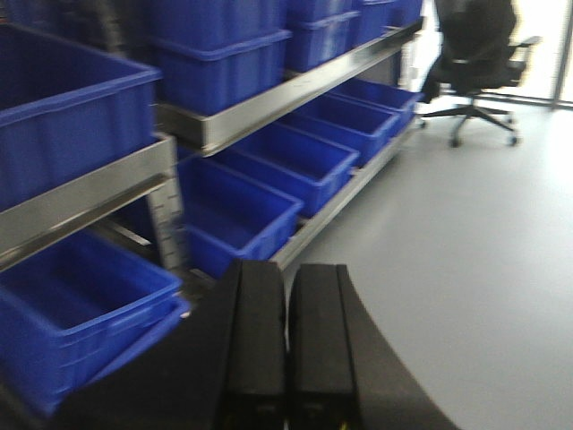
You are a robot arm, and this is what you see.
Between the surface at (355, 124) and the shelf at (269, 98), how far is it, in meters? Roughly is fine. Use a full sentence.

A string stretched from the shelf at (269, 98) to the surface at (355, 124) would measure 1.1 m.

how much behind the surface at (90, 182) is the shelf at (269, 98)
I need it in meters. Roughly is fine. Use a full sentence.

The extra depth of the shelf at (269, 98) over the surface at (90, 182) is 0.4 m.

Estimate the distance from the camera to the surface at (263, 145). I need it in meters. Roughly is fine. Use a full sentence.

The camera sees the surface at (263, 145) at a depth of 2.0 m.

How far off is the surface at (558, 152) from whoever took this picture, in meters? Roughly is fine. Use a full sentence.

Looking through the camera, the surface at (558, 152) is about 2.6 m away.

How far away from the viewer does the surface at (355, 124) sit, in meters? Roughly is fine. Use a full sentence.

In camera coordinates, the surface at (355, 124) has a depth of 2.3 m.

